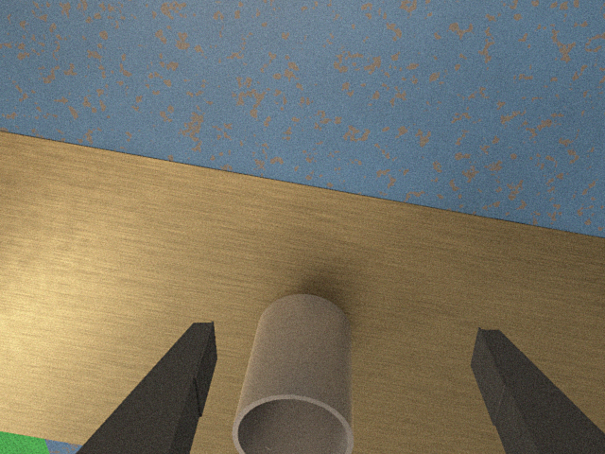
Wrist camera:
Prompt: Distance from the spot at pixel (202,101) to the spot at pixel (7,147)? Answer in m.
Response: 0.13m

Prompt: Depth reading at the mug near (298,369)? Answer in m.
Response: 0.26m

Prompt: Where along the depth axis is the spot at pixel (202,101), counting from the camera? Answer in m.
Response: 0.28m

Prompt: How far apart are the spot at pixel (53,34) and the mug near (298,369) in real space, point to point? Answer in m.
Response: 0.23m

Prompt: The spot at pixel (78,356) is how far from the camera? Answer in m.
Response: 0.37m

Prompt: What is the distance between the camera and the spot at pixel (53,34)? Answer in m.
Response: 0.26m

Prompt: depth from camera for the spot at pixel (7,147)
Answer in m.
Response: 0.30m

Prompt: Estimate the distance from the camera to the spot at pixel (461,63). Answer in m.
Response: 0.26m

